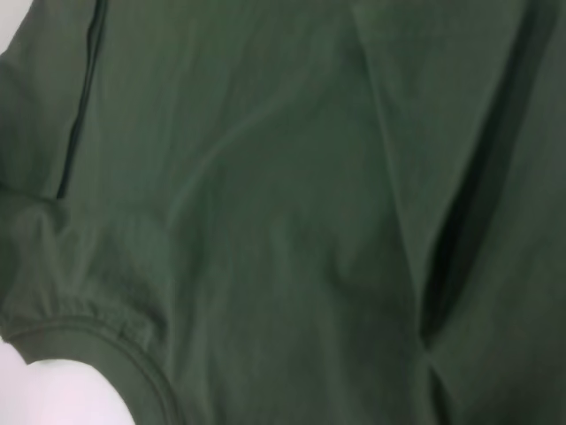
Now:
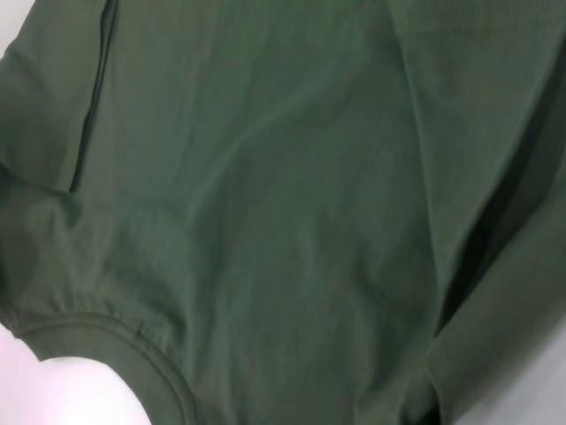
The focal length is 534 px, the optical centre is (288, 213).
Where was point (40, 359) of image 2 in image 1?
[27, 363]
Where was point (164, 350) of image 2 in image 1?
[145, 349]
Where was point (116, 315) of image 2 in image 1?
[100, 317]
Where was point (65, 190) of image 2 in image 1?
[52, 197]
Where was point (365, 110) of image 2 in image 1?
[334, 115]
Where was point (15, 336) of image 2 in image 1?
[4, 341]
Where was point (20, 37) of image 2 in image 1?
[11, 51]
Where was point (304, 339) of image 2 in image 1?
[278, 334]
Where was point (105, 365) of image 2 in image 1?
[90, 366]
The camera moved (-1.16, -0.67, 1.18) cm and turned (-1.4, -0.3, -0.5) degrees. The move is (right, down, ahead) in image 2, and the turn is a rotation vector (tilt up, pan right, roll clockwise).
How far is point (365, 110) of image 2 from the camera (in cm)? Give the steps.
Match in image 1: (334, 115)
Lens distortion: small
Corrected for the turn = (334, 115) rotated by (1.4, 0.3, 0.5) degrees = (338, 102)
Parallax in x = 338 - 365 = -27 px
Pixels from centre = 338 - 288 = 50 px
Depth = (focal length * move right - pixels from centre * move ahead) / parallax = (534 * (-1.16) - 50 * 1.18) / (-27) = (-619.44 - 59) / (-27) = -678.44 / (-27) = 25.1 cm
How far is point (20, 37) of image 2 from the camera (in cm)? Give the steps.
Match in image 1: (11, 51)
Lens distortion: small
Corrected for the turn = (11, 51) rotated by (1.4, 0.3, 0.5) degrees = (14, 35)
Parallax in x = 14 - 20 = -6 px, too small to triangulate
Estimated depth: about 44.9 cm
